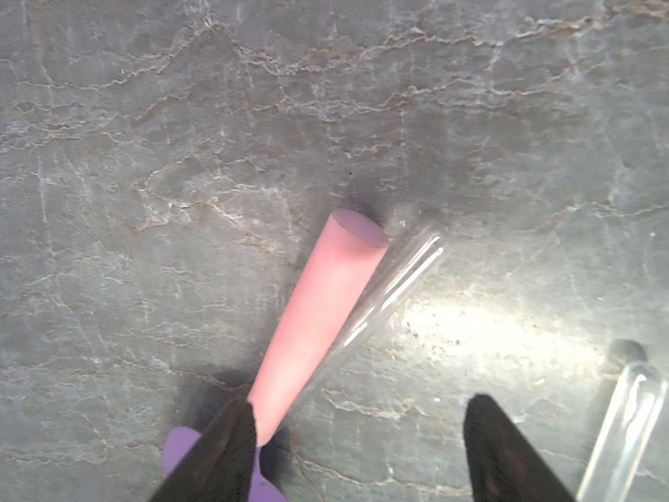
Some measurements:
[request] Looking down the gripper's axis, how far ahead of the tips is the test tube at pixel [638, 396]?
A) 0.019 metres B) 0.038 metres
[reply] B
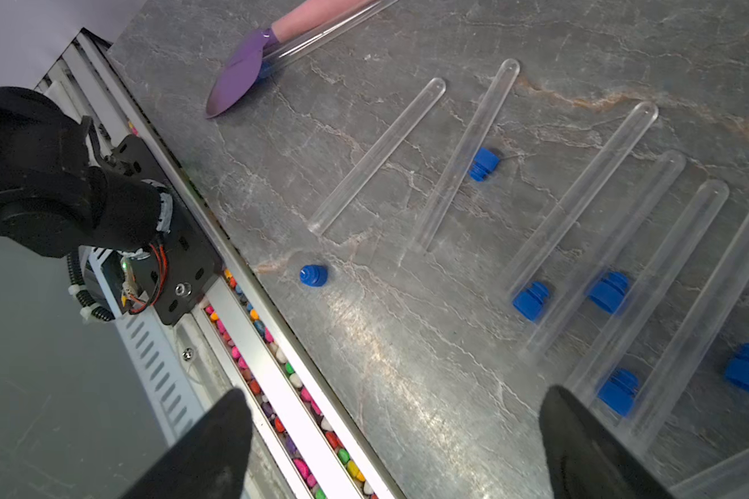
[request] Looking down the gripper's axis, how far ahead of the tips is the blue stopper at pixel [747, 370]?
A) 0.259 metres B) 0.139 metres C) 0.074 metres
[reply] C
